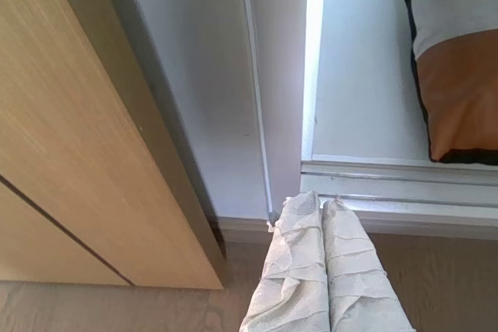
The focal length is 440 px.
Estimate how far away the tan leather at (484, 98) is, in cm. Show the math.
True size ≈ 19.5 cm
Endpoints: (478, 32), (489, 149)
Apparent size = √((489 - 478)² + (149 - 32)²) = 118 px
Depth = focal length · true size / apparent size = 440 · 19.5 / 118 = 72.7 cm
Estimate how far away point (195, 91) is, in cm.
44.1
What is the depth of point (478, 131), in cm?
67.2
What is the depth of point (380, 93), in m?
0.821
